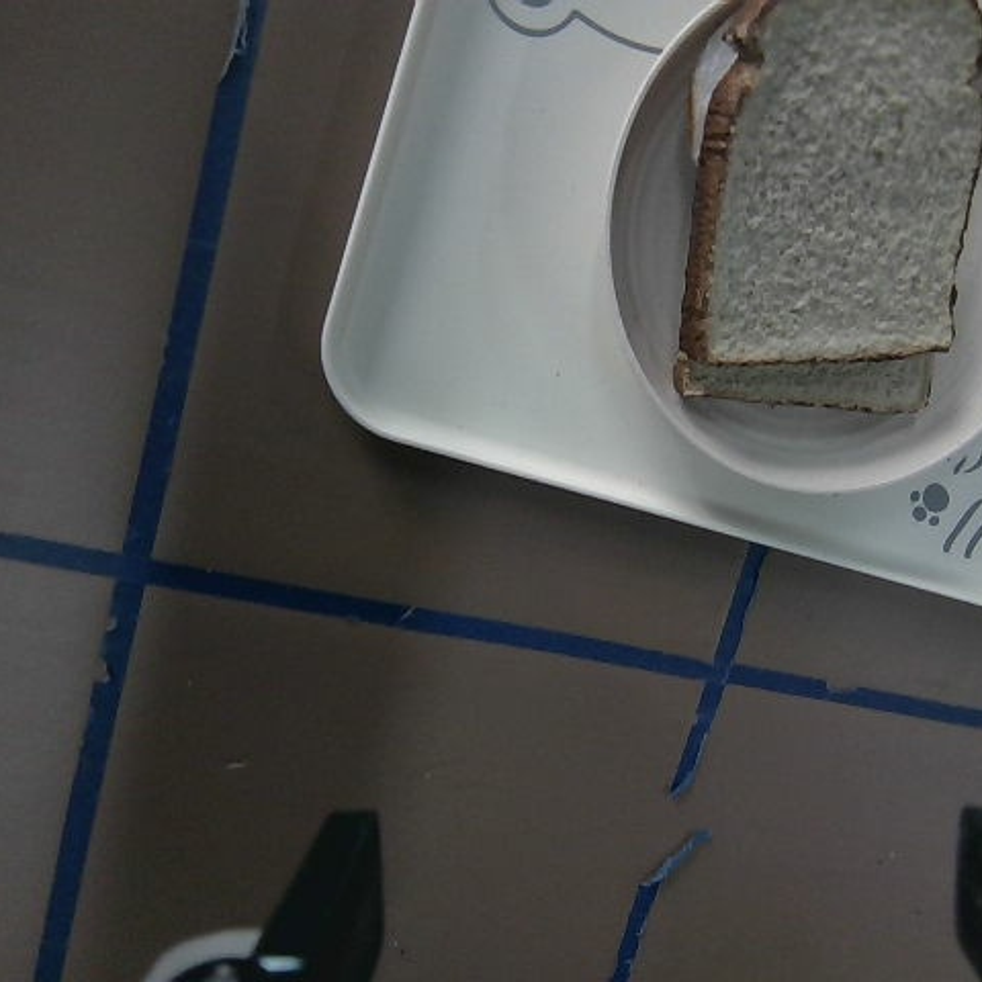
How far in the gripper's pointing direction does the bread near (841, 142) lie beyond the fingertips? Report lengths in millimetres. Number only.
183

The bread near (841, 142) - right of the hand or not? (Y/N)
Y

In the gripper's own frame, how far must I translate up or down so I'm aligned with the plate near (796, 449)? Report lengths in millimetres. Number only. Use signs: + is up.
50

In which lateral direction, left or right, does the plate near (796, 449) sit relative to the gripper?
right

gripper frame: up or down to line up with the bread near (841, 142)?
up

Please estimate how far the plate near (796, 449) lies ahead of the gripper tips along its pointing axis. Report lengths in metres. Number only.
0.240

